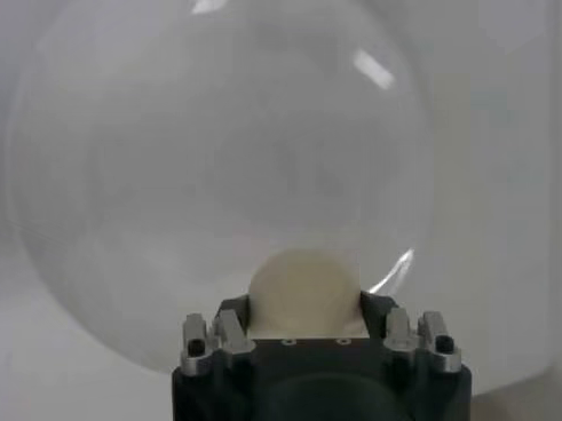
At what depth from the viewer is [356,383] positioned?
13.4cm

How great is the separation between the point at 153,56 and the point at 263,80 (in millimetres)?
78

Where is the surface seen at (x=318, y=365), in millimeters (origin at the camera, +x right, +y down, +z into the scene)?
(15, 61, 147)

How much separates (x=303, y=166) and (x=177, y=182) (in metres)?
0.10

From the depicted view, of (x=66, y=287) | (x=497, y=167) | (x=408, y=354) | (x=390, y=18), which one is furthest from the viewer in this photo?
(x=497, y=167)

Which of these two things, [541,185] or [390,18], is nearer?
[390,18]

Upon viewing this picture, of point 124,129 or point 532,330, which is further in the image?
point 532,330

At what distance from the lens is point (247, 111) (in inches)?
11.22

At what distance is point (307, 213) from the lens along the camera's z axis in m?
0.30

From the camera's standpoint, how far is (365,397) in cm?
12.7

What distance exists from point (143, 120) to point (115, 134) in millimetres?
21

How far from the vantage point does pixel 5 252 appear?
25.5 cm

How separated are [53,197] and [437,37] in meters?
0.32

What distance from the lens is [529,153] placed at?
14.01 inches

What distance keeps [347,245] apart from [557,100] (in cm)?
25.7

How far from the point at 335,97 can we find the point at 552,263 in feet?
0.94

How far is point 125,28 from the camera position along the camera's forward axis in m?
0.25

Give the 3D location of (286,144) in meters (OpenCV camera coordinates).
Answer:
(0.005, -0.051, 0.295)

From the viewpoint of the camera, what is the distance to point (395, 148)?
317 millimetres

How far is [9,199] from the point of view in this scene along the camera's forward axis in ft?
0.83

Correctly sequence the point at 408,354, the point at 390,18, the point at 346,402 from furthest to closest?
the point at 390,18, the point at 408,354, the point at 346,402

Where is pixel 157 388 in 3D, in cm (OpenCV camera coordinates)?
(-9.4, 13.6, 28.6)
